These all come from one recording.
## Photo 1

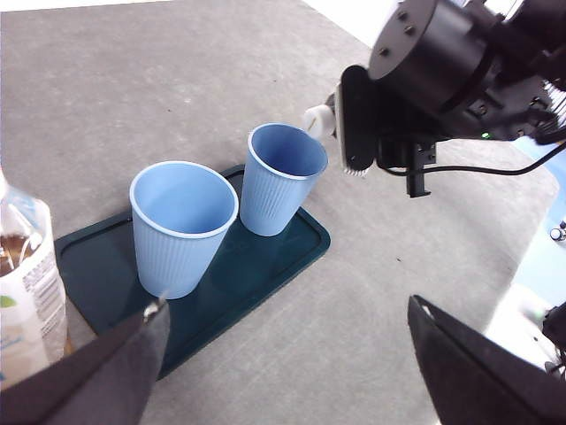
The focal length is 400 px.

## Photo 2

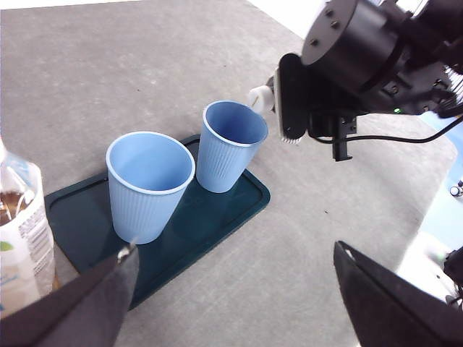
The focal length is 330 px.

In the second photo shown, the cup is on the left.
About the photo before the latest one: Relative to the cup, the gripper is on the right.
